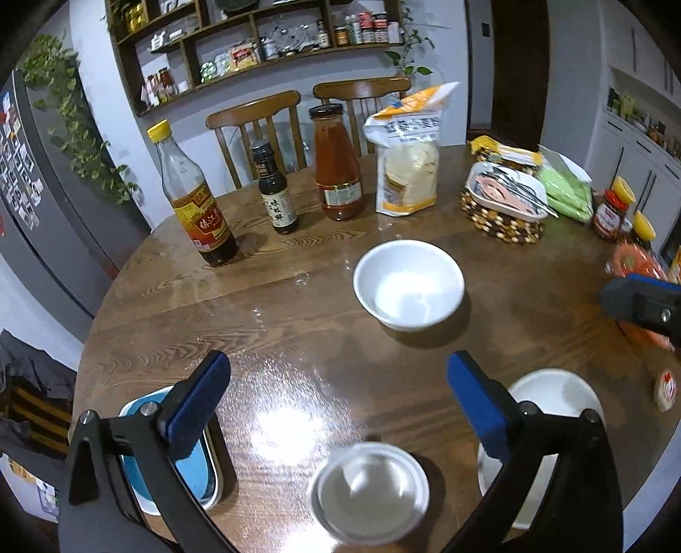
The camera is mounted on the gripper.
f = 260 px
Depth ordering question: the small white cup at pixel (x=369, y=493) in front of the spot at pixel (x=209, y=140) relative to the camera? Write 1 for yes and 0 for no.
1
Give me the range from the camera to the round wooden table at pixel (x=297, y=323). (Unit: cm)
The depth is 30.8 cm.
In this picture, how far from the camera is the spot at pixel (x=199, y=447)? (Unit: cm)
About 18.4 cm.
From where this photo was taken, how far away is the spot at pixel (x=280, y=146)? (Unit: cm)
It's 116.2 cm away.
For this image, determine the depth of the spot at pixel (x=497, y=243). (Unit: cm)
Maybe 34.8 cm.
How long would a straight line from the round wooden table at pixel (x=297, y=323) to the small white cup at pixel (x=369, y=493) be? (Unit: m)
~0.207 m
